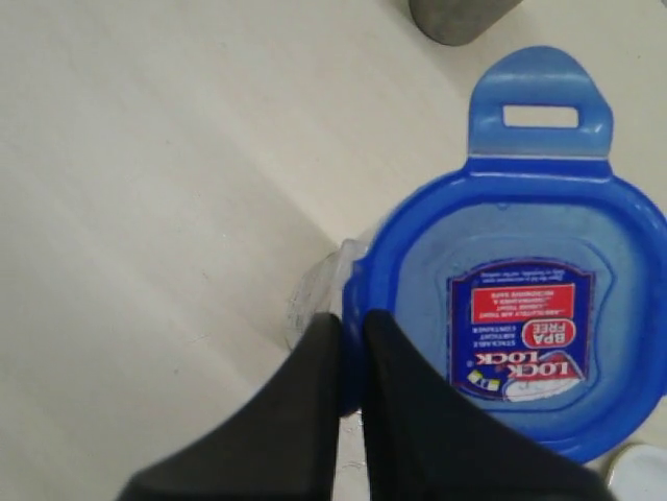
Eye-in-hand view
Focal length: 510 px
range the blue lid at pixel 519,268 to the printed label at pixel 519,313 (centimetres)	1.1
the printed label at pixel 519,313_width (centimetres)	3.4
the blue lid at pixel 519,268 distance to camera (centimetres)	12.3
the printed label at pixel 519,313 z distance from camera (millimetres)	124
